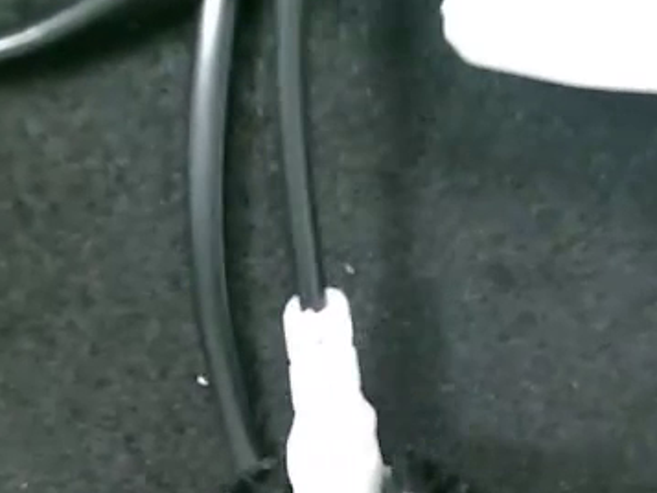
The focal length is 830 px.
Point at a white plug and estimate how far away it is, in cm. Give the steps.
Pixel: (332, 390)
Edges: (288, 471), (382, 466)
Span in the image = √((382 − 288)² + (471 − 466)²) = 94 px
True span ≈ 1.4 cm
Distance = focal length × true span ÷ span in the image = 830 × 1.4 ÷ 94 = 12.4 cm
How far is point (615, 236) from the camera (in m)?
0.121
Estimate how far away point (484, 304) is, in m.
0.124
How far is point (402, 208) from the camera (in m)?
0.118
